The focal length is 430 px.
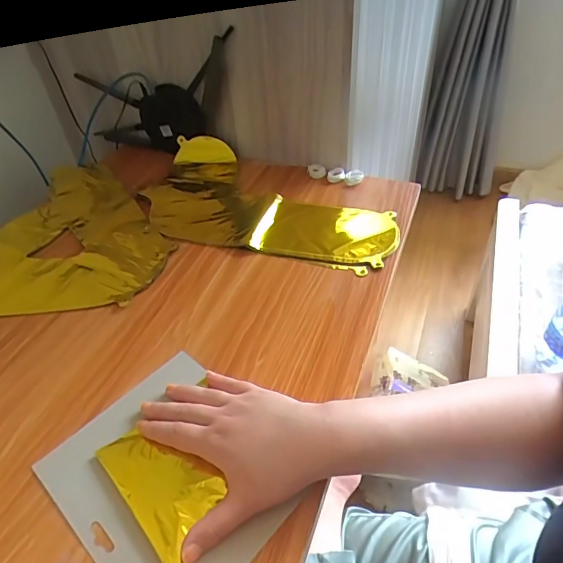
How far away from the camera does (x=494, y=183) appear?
2.02 m

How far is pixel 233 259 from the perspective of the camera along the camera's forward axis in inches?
21.96

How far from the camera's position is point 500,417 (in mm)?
350

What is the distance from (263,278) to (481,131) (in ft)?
5.25

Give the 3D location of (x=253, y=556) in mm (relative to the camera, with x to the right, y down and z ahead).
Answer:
(-20, 198, 313)

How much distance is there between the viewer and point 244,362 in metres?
0.44

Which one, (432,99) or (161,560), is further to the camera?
(432,99)

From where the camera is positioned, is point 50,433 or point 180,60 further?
point 180,60

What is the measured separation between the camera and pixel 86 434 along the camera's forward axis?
38.9 centimetres

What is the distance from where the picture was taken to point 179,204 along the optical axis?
64.6 cm

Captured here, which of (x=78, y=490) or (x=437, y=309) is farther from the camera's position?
(x=437, y=309)

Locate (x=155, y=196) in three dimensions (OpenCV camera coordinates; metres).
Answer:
(-0.191, -0.129, 0.662)

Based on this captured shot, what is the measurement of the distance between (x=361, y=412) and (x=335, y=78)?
54.0 cm

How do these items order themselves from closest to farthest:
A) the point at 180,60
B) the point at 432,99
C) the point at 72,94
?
the point at 180,60
the point at 72,94
the point at 432,99

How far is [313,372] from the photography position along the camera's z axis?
42.0cm

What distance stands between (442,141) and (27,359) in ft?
5.29

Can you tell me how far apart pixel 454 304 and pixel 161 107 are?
113.9cm

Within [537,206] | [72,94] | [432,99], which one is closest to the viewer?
[72,94]

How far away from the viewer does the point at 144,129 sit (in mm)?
763

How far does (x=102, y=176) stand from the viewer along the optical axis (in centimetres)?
78.0

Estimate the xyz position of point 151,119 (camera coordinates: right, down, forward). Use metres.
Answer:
(-0.221, -0.277, 0.741)

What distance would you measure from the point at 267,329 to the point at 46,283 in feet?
0.96

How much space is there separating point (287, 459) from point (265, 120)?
566 millimetres
